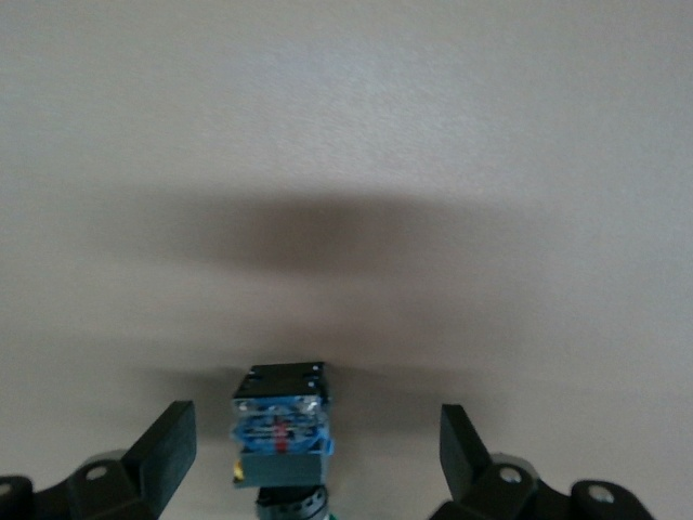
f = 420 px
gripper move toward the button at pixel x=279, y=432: 0.015 m left, 0.004 m down and 0.006 m back
